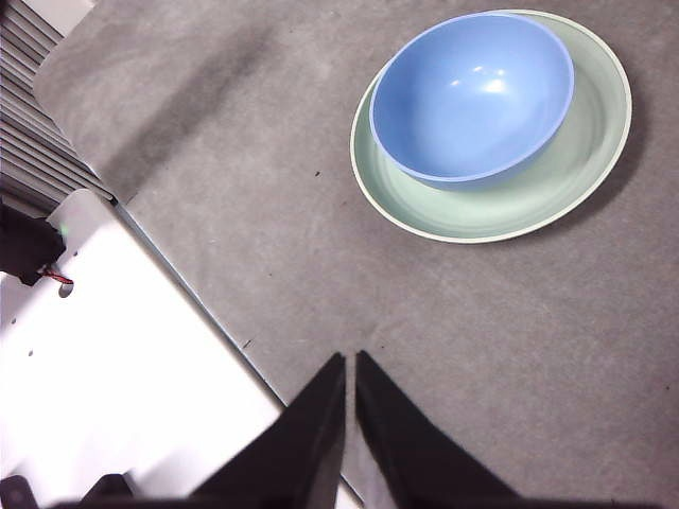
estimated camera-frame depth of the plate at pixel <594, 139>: 0.339 metres
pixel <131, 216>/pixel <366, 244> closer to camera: Pixel <366, 244>
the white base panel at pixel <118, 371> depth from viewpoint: 0.420 metres
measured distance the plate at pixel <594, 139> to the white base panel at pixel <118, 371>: 0.425 metres
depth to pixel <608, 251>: 0.314 metres
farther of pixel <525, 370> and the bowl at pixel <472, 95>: The bowl at pixel <472, 95>
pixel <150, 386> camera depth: 0.403 metres
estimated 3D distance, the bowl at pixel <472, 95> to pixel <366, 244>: 0.144 metres
